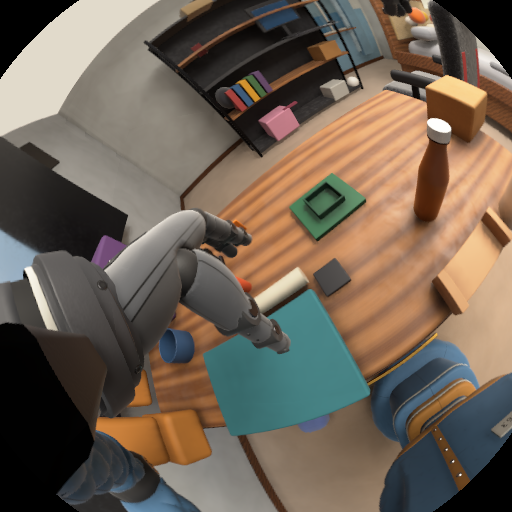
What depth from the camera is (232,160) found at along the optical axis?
2.486m

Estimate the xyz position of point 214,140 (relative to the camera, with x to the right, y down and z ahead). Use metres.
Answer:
(-0.627, -1.745, 2.418)

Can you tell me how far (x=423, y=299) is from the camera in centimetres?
19.9

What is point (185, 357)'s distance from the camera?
1.296 ft

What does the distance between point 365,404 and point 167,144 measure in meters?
3.445

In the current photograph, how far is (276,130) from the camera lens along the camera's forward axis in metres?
1.826

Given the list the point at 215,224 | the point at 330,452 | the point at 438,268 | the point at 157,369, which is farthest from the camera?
the point at 330,452

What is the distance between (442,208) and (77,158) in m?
2.649

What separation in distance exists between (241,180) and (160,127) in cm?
147.0

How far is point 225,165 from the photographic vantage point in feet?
8.341

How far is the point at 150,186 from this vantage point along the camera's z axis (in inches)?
88.59

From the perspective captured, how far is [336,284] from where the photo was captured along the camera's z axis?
11.25 inches

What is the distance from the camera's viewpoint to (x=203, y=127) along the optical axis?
7.229ft

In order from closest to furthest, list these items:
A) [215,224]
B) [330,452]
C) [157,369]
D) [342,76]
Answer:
1. [215,224]
2. [157,369]
3. [330,452]
4. [342,76]

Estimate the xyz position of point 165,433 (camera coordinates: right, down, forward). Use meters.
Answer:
(-0.198, 0.388, 0.243)

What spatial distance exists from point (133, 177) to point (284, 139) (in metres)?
2.032

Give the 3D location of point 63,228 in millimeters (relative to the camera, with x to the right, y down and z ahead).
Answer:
(-1188, -170, 710)

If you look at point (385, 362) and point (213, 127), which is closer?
point (385, 362)

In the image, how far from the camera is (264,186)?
0.495 metres

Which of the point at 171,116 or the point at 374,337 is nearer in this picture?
the point at 374,337

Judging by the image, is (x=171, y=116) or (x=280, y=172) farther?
(x=171, y=116)

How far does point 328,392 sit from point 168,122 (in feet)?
9.835

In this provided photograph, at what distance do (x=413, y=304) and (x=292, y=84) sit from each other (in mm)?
2730
